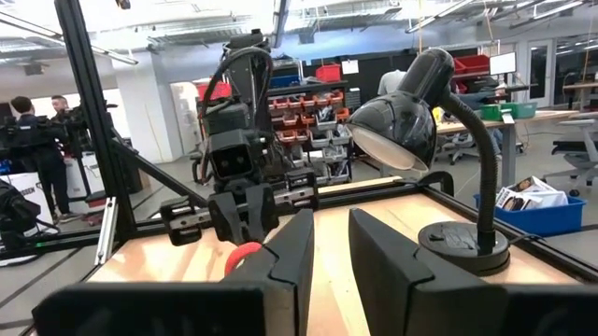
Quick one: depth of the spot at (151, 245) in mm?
662 millimetres
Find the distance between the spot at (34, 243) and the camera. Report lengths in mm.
680 millimetres
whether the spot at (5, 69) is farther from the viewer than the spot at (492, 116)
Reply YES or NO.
YES
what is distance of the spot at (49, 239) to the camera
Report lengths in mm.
693 millimetres
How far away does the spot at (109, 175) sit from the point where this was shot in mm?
664 millimetres
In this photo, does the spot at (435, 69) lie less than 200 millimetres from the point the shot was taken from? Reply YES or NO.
NO
